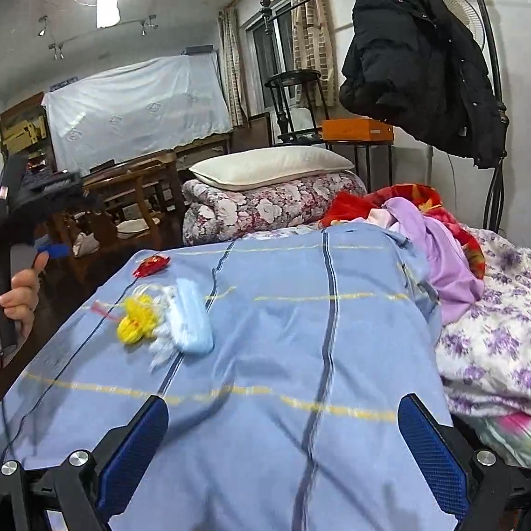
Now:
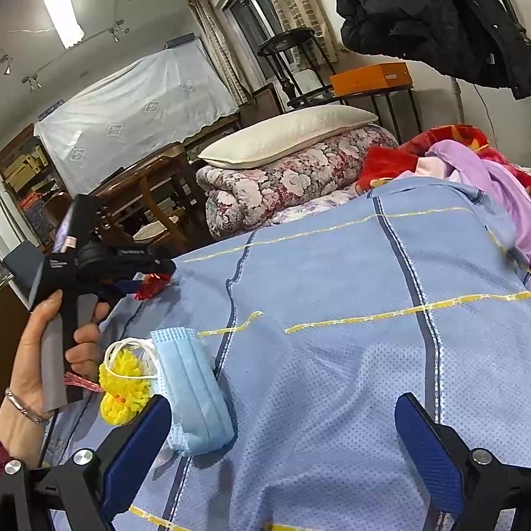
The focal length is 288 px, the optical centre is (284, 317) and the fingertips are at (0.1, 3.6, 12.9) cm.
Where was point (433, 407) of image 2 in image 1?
[328, 338]
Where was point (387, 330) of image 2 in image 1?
[310, 304]
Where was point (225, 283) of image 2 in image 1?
[211, 270]
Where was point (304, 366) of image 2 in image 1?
[259, 316]
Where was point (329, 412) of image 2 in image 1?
[270, 337]
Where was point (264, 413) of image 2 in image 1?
[232, 336]
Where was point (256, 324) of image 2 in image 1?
[231, 293]
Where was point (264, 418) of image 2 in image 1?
[232, 338]
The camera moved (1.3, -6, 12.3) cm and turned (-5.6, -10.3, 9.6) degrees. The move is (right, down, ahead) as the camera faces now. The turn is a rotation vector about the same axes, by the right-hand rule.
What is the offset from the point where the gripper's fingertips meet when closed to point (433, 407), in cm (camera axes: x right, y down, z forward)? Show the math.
Same point in image 1: (328, 338)
Lens distortion: too large to triangulate
Depth ≈ 12.4 cm
Right of the camera ≈ 7.4 cm
Down from the camera ≈ 4.4 cm
From the fingertips = (right, down, depth) - fingertips = (7.4, 4.4, 12.4) - (0.1, 3.6, 12.9) = (7.3, 0.8, -0.5) cm
Is that point where the fingertips would close? no
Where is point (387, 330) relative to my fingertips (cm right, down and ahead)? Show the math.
Same point in image 1: (310, 304)
Lens distortion: small
Corrected for the turn = (310, 304) rotated by (5.6, 10.3, -9.6) degrees = (359, 266)
Shift in y = 266 - 330 = -64 px
Pixels from centre = 266 - 317 = -51 px
Depth = (focal length · move down - pixels from centre · move ahead) / shift = (288 · (-6) - (-51) · 12.3) / (-64) = (-1728 - (-627.3)) / (-64) = -1100.7 / (-64) = 17.2 cm
Right of the camera ≈ 6.5 cm
Down from the camera ≈ 0.8 cm
From the fingertips = (right, down, depth) - fingertips = (6.5, 0.8, 17.2) - (0.1, 3.6, 12.9) = (6.4, -2.8, 4.3) cm
Is that point where the fingertips would close? no
